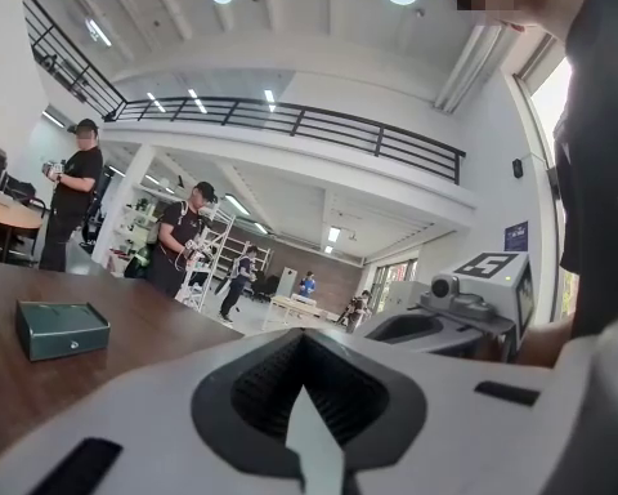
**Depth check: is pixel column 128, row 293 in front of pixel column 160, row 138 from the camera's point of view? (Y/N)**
Y

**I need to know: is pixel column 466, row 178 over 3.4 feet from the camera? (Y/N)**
Y

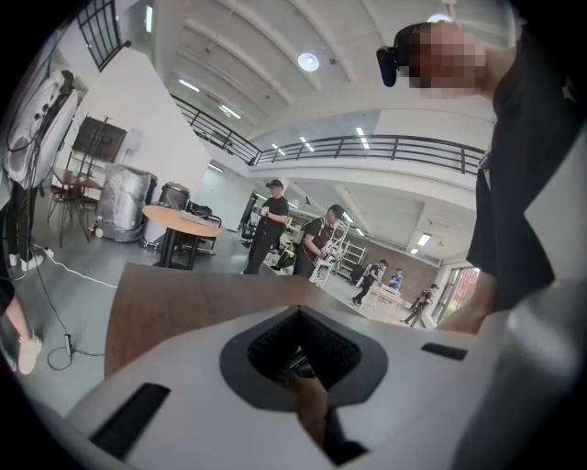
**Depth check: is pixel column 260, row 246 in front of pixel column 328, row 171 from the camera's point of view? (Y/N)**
Y

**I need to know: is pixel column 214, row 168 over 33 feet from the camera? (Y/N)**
N

